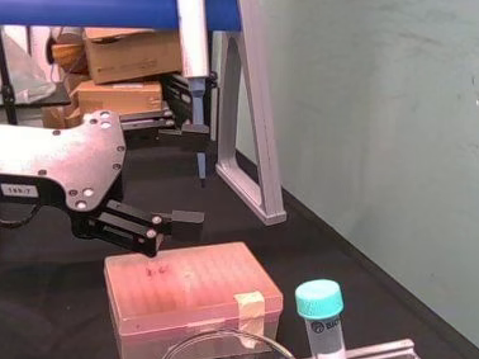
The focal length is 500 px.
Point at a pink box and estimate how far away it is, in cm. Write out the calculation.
Location: (175, 296)
Endpoints: (113, 320), (276, 287)
Size in the image = sqrt((276 - 113)^2 + (320 - 287)^2) = 166 px
Actual size ≈ 11.7 cm
Depth = focal length * actual size / size in the image = 500 * 11.7 / 166 = 35.2 cm
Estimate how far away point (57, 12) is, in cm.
43.8
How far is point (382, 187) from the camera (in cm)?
102.7
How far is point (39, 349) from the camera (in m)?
0.37
